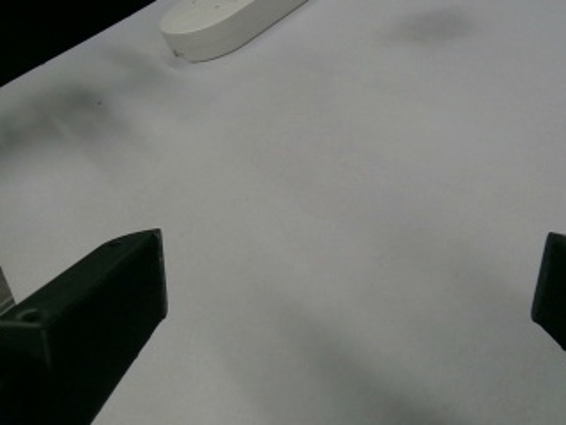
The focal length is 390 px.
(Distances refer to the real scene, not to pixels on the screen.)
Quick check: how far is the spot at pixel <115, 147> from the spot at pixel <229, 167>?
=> about 4.6 inches
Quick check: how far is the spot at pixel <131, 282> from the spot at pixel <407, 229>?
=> about 5.4 inches
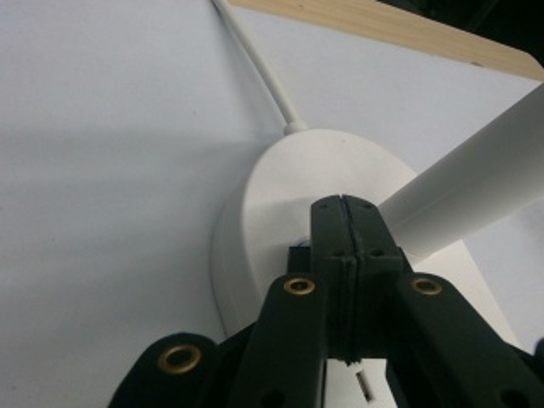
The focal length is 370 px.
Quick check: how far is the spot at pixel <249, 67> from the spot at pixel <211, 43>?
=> about 0.8 inches
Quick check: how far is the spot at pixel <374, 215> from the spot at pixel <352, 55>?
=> about 7.3 inches
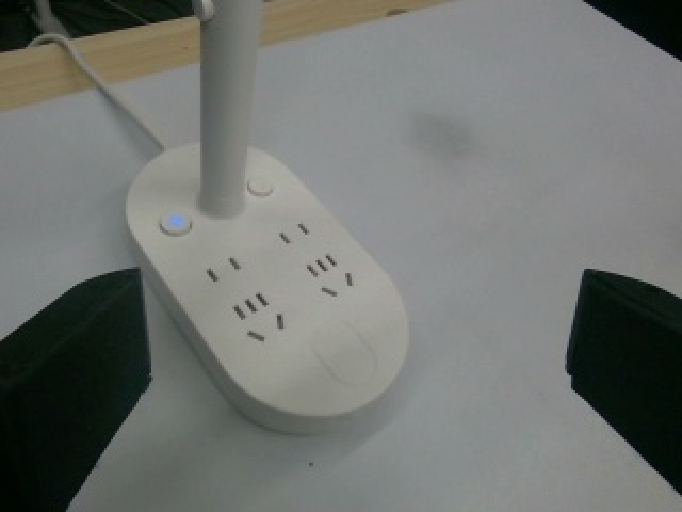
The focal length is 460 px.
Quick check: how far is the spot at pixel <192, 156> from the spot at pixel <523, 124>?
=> about 11.6 inches
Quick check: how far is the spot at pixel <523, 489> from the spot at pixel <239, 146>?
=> about 8.3 inches
